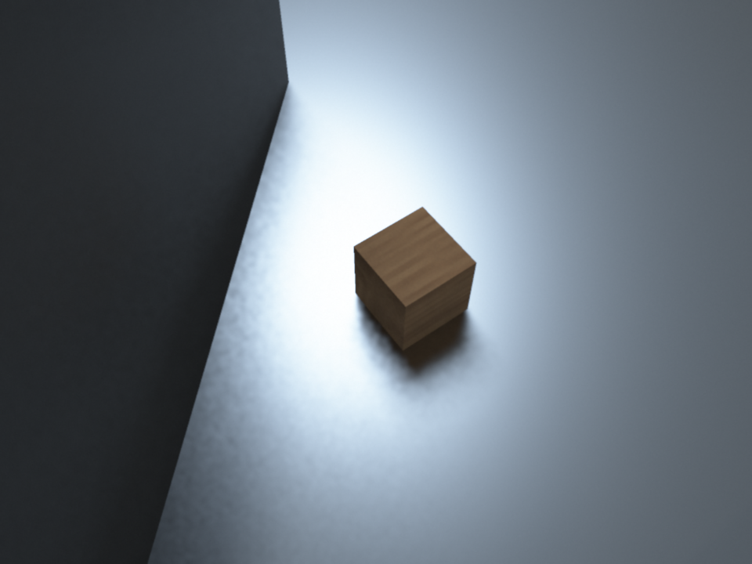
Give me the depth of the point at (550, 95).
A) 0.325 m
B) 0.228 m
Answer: A)
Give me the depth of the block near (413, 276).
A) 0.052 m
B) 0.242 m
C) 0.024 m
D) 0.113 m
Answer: B)
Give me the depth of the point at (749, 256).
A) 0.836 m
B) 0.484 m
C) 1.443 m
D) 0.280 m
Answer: D)
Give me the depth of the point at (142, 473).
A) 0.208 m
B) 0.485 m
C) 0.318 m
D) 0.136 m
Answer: A)
